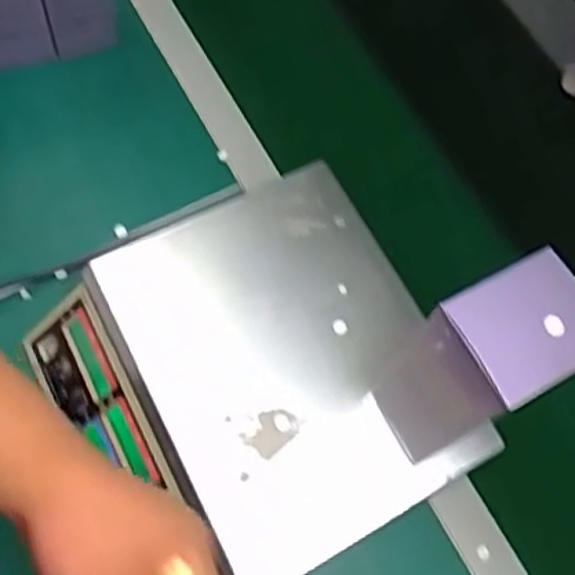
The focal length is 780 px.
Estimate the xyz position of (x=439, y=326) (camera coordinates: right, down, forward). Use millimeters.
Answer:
(111, 27, 578)

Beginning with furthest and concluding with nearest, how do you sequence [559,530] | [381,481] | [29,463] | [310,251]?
[559,530], [310,251], [381,481], [29,463]

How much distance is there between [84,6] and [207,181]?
0.205 m

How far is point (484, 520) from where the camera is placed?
0.687 m

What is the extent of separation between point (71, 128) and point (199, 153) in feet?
0.432

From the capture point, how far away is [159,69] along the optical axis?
777 mm

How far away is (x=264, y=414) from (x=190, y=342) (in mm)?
80

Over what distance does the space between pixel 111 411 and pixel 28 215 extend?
23.1 centimetres

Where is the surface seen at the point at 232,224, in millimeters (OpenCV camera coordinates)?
(-46, -54, 645)

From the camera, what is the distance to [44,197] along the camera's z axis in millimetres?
755

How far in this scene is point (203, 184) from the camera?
0.773 metres

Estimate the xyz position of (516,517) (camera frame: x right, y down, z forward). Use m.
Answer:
(0.219, 0.217, 0.778)

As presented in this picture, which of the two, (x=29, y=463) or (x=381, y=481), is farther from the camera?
(x=381, y=481)

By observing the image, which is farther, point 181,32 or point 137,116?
point 181,32

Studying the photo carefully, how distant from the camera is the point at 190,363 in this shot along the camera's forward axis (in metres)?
0.611

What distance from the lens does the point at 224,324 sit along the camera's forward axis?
622mm

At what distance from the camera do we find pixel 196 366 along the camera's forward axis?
0.610 metres

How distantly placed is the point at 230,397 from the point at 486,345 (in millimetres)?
231

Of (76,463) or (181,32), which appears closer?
(76,463)

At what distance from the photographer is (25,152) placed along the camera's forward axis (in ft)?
2.506

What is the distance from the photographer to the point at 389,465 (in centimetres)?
59.5

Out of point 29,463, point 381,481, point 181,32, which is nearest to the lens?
point 29,463

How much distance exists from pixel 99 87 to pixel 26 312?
0.787ft
